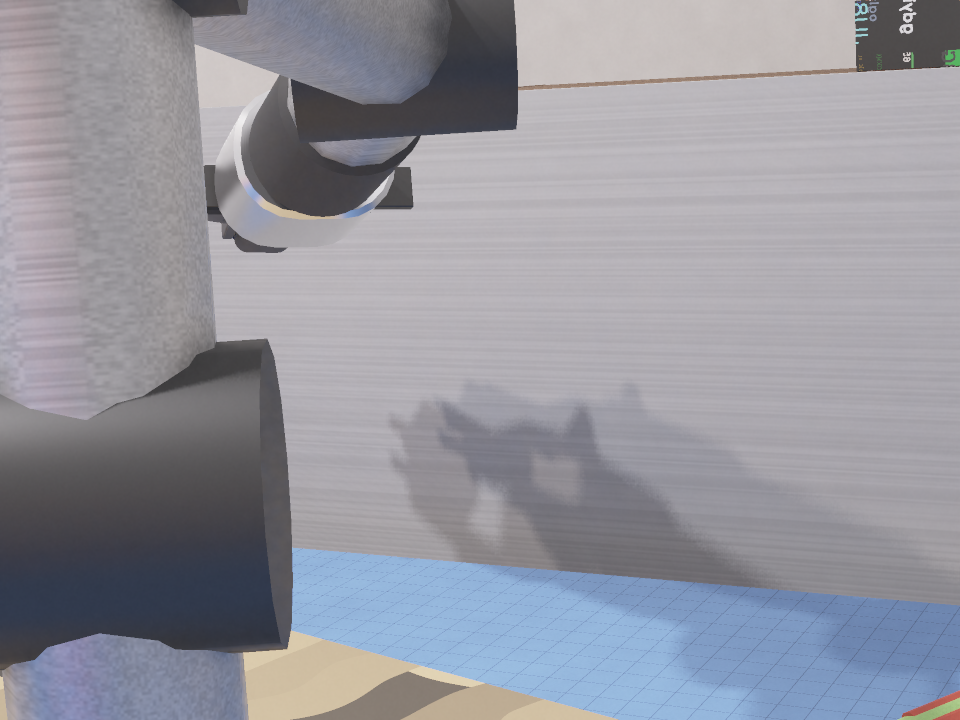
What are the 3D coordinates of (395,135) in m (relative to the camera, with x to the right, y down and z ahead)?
(-0.029, -0.078, 0.593)

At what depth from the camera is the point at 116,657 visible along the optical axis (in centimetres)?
36.2

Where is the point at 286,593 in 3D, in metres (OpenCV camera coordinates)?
(-0.044, 0.053, 0.391)

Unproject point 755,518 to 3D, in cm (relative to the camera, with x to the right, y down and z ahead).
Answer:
(14.1, 8.1, 87.8)

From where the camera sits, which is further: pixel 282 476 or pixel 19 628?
pixel 282 476

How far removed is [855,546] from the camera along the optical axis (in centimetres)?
85.7

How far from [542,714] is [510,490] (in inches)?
10.81

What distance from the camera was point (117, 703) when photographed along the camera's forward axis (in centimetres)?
36.4

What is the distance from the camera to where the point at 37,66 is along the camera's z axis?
1.154 feet

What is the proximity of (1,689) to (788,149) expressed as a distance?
1.457 ft

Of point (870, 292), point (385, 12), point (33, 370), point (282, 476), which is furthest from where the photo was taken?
point (870, 292)

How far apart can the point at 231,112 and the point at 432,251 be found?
0.488 feet

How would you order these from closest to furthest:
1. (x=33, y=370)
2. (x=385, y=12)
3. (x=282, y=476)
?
(x=33, y=370) → (x=282, y=476) → (x=385, y=12)

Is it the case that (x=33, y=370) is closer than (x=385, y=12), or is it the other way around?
(x=33, y=370)

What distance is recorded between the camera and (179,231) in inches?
14.40

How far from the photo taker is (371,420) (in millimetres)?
973

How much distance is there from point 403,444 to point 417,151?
0.543 feet

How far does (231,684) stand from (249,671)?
37.0cm

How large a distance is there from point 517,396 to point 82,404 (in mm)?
582

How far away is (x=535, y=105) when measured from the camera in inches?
35.14

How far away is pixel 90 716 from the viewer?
364 mm

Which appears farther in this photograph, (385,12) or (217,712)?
(385,12)

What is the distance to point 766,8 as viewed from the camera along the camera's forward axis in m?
3.107
